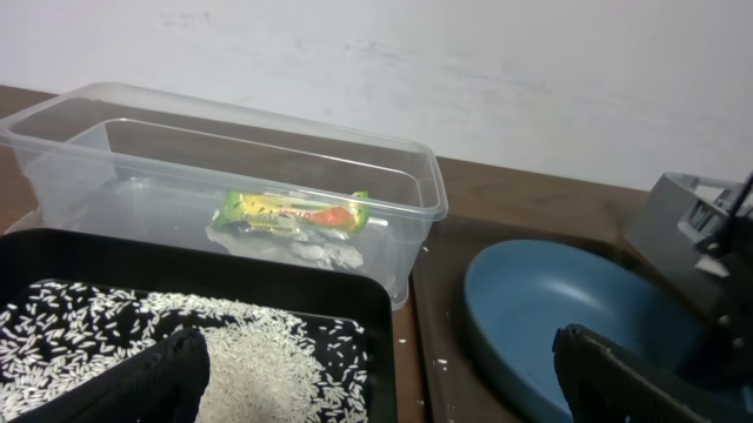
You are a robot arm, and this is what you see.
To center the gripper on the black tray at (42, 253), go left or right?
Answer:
Left.
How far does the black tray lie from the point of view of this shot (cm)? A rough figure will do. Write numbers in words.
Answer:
Twenty-seven centimetres.
